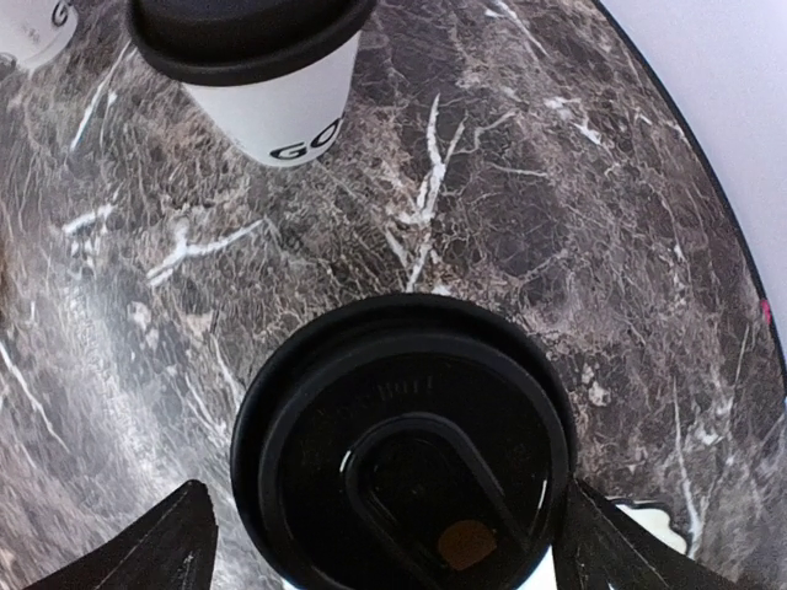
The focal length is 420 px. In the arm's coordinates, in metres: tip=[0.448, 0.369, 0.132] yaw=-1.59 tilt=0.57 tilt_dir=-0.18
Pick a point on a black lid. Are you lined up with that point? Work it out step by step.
Black lid: pixel (205, 42)
Spot straight below the gripper: (383, 509)
Gap right in the picture ≈ -0.050 m
Gap up in the picture ≈ 0.124 m
Picture right, in the arm's axes = (cos(yaw), sin(yaw)) = (cos(-1.59), sin(-1.59)) = (-0.019, -1.000)
Picture up, in the arm's axes = (-sin(yaw), cos(yaw)) = (1.000, -0.019)
Move = gap right · picture right + gap up · picture up = -0.050 · (-0.019, -1.000) + 0.124 · (1.000, -0.019) = (0.125, 0.048) m
New position = tip + move = (0.448, 0.369) + (0.125, 0.048) = (0.573, 0.417) m
Length of the move = √(0.125² + 0.048²) = 0.134 m
Lined up (within 0.02 m)? 0.134 ≥ 0.02, so no
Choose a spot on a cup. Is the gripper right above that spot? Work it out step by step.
Cup: pixel (266, 66)
Spot straight below the gripper: (383, 509)
Gap right in the picture ≈ -0.033 m
Gap up in the picture ≈ 0.118 m
Picture right, in the arm's axes = (cos(yaw), sin(yaw)) = (cos(-1.59), sin(-1.59)) = (-0.019, -1.000)
Picture up, in the arm's axes = (-sin(yaw), cos(yaw)) = (1.000, -0.019)
Move = gap right · picture right + gap up · picture up = -0.033 · (-0.019, -1.000) + 0.118 · (1.000, -0.019) = (0.119, 0.031) m
New position = tip + move = (0.448, 0.369) + (0.119, 0.031) = (0.567, 0.400) m
Length of the move = √(0.119² + 0.031²) = 0.123 m
Lined up (within 0.02 m)? 0.123 ≥ 0.02, so no
